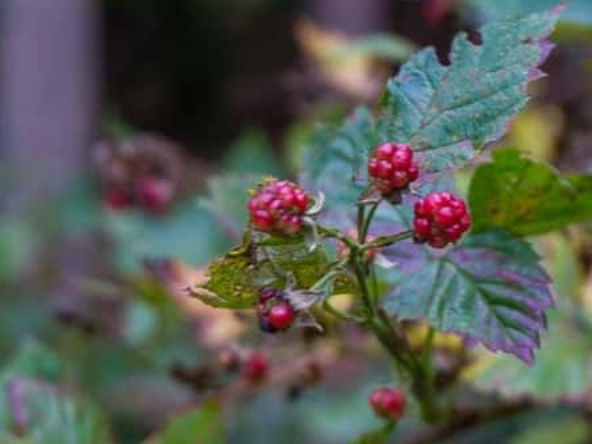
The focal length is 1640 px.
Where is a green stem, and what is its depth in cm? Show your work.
Position in the image: (387, 324)
Edge pixels: (358, 210), (430, 420)
Span in the image = √((430 − 358)² + (420 − 210)²) = 222 px
Real span ≈ 4.9 cm
Distance from the camera = focal length × real span / span in the image = 1640 × 4.9 / 222 = 36.2 cm
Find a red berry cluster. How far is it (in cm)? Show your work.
Position in the image: (142, 195)
Edge pixels: (103, 198), (175, 192)
Span in the image = √((175 − 103)² + (198 − 192)²) = 72 px
Real span ≈ 2.5 cm
Distance from the camera = focal length × real span / span in the image = 1640 × 2.5 / 72 = 56.9 cm
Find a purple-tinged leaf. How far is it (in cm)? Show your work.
Position in the image: (466, 91)
Edge pixels: (387, 140), (559, 12)
Span in the image = √((559 − 387)² + (140 − 12)²) = 214 px
Real span ≈ 4.4 cm
Distance from the camera = focal length × real span / span in the image = 1640 × 4.4 / 214 = 33.7 cm
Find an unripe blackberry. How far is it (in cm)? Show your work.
Position in the image: (279, 207)
Edge pixels: (251, 216), (310, 198)
Span in the image = √((310 − 251)² + (216 − 198)²) = 62 px
Real span ≈ 1.2 cm
Distance from the camera = focal length × real span / span in the image = 1640 × 1.2 / 62 = 31.7 cm
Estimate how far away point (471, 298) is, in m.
0.36
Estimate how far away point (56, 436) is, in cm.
42.7
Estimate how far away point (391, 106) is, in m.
0.34
